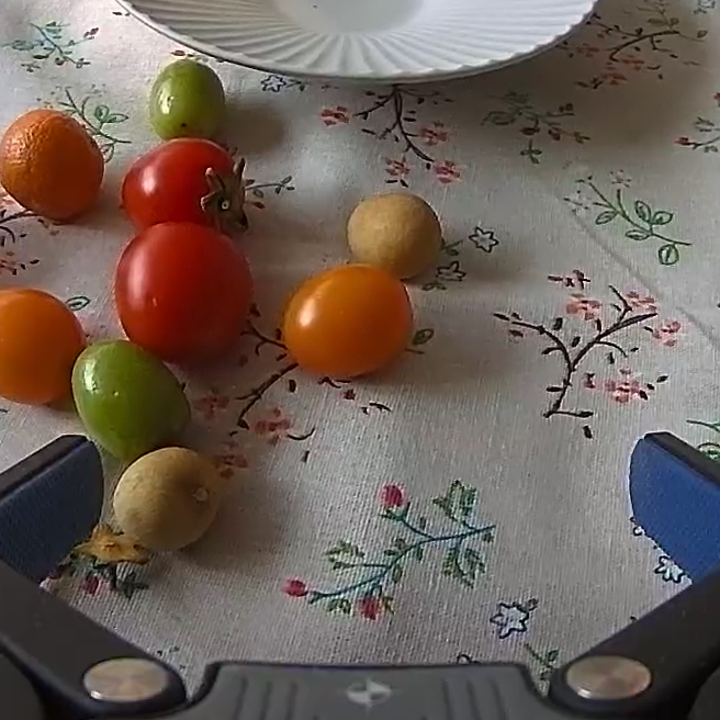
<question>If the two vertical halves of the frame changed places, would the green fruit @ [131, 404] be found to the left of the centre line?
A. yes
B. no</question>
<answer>B</answer>
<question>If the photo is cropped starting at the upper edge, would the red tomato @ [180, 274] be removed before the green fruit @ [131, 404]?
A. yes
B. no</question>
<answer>A</answer>
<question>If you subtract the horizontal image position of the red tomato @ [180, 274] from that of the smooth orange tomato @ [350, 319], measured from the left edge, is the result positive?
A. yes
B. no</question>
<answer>A</answer>
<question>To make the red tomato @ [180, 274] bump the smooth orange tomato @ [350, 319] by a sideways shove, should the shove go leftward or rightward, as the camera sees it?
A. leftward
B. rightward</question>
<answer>B</answer>
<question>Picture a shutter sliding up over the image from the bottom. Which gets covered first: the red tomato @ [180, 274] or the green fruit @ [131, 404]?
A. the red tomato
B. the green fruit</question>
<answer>B</answer>
